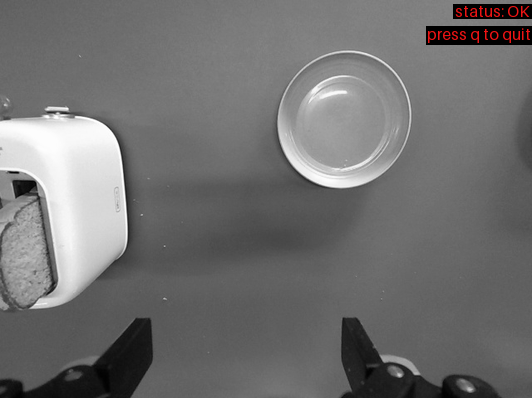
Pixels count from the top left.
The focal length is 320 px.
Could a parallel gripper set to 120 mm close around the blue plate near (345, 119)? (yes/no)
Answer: no
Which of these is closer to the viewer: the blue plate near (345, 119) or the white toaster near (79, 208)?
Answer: The white toaster is closer to the camera.
